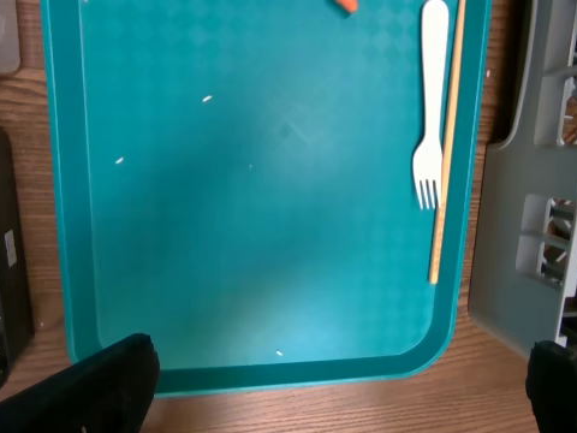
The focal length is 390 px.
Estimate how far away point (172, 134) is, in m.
0.277
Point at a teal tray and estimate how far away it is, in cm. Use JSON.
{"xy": [244, 227], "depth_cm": 30.1}
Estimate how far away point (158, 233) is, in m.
0.288
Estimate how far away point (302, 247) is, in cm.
31.4
